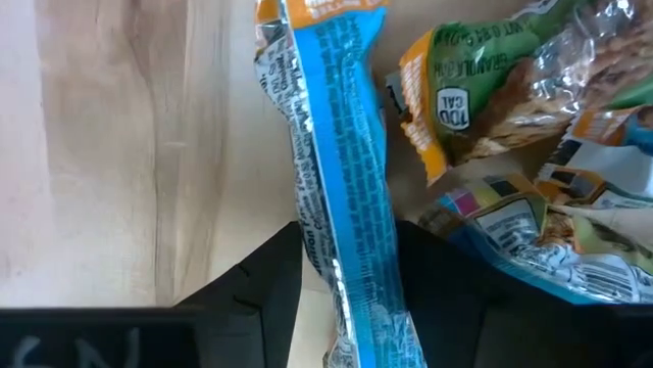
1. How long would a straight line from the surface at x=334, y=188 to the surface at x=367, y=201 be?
0.3 inches.
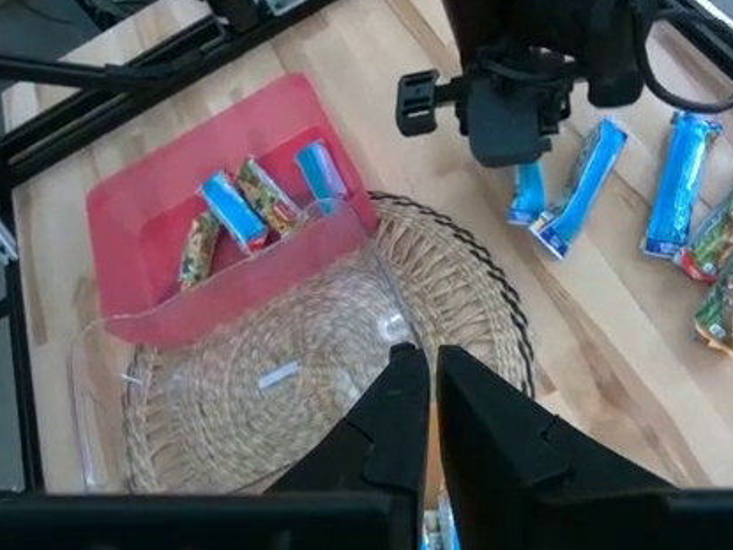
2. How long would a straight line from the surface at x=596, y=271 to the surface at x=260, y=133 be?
14.3 inches.
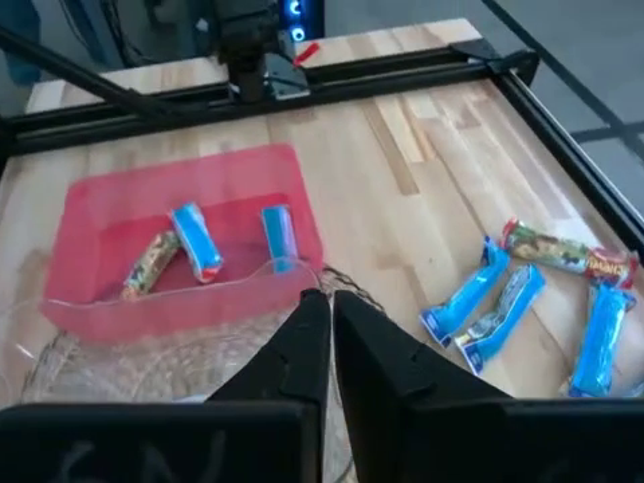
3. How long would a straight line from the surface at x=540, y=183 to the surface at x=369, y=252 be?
9.2 inches.
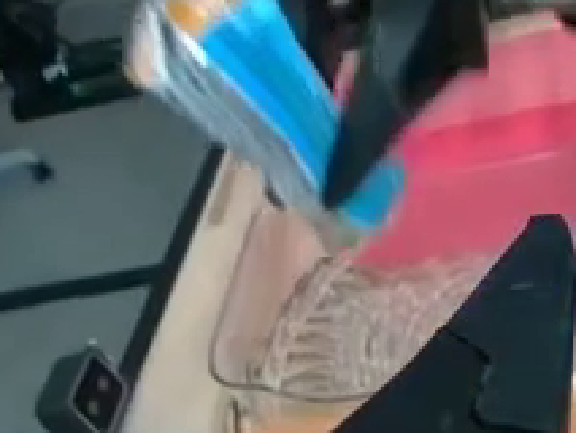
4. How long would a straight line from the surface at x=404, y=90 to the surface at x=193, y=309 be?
18.3 inches.
